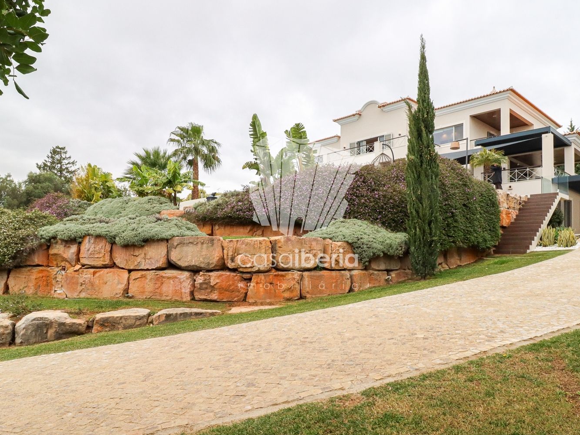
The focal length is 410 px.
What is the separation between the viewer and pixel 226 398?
157 inches

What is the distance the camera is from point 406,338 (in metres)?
5.45

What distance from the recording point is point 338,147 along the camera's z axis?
2810 centimetres

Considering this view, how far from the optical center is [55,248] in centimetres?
1154

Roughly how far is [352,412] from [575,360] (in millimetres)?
2576

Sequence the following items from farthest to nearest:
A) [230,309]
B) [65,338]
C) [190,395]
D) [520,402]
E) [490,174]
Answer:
[490,174] > [230,309] > [65,338] > [190,395] > [520,402]

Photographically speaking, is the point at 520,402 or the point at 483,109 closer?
the point at 520,402

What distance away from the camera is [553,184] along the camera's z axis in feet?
63.3

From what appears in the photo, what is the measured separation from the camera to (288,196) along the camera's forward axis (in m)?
13.6

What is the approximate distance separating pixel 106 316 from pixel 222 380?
15.6ft

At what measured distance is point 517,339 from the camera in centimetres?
507

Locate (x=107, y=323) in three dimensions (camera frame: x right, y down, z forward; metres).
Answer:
(-3.52, 2.05, 8.20)

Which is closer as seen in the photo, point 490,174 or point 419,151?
point 419,151

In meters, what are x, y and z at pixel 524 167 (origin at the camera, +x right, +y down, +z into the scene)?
(13.49, -2.91, 23.32)

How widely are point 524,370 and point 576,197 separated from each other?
74.9 feet

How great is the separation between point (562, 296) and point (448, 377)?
4596mm

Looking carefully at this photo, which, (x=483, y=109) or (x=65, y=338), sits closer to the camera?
(x=65, y=338)

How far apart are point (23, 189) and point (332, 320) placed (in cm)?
3380

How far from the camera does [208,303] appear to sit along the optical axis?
33.5 feet

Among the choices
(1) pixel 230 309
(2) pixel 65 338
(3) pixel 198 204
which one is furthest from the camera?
(3) pixel 198 204

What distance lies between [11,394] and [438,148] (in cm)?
2313

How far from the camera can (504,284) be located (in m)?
8.69

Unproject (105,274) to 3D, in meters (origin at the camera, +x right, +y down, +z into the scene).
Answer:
(-4.74, 1.46, 10.91)
